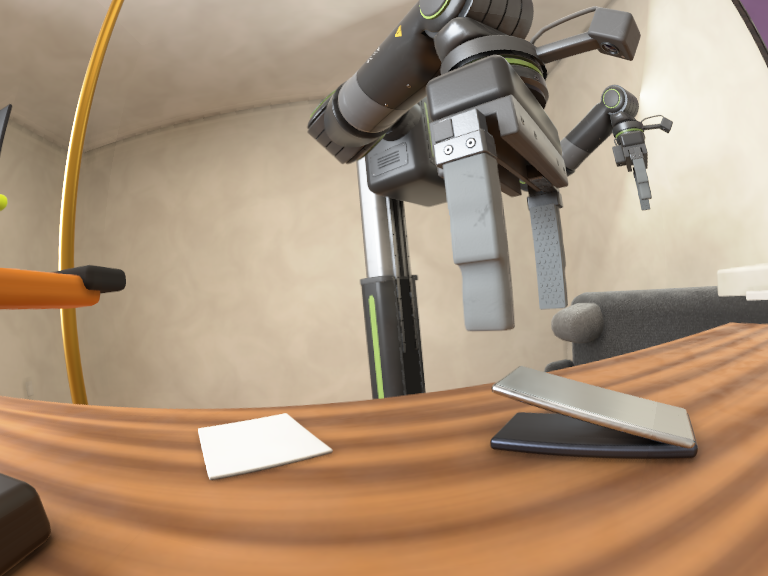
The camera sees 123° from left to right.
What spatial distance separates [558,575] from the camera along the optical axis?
8.0 cm

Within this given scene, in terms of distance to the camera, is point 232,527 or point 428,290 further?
point 428,290

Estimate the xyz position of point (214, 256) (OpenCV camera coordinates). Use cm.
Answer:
(-141.9, -26.4, 276.9)

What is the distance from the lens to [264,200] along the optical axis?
2815 millimetres

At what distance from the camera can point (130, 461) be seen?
0.181m

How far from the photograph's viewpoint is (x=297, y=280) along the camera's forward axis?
110.72 inches

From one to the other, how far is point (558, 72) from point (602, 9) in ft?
10.321

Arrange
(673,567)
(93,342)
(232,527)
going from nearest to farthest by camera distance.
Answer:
(673,567) → (232,527) → (93,342)

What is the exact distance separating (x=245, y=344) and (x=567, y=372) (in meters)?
2.795

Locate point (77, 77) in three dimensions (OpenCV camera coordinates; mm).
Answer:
(-2279, -1565, 1636)

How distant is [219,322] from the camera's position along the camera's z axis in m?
2.753

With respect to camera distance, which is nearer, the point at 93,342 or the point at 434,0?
the point at 434,0

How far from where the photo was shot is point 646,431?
133 millimetres

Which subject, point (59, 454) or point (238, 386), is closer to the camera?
point (59, 454)

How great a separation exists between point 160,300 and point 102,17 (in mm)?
2303

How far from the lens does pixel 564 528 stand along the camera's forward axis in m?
0.104

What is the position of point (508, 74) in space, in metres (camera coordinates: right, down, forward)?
(0.059, -0.101, 0.142)

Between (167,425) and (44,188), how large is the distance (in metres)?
3.803

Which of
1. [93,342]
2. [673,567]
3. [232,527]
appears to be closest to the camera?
[673,567]

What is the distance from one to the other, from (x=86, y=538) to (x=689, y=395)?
37.2cm

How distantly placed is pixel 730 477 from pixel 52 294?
37.7 centimetres

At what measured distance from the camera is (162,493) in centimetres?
14.7

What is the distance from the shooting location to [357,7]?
1.775 metres
